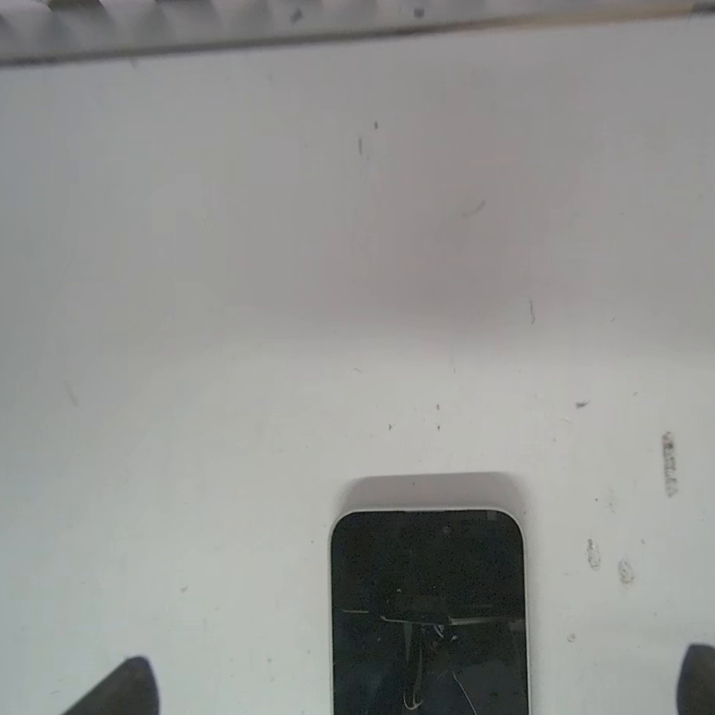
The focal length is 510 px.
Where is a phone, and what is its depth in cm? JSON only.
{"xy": [429, 671], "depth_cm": 18.5}
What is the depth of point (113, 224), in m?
0.21
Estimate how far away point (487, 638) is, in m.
0.18
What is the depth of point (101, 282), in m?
0.21
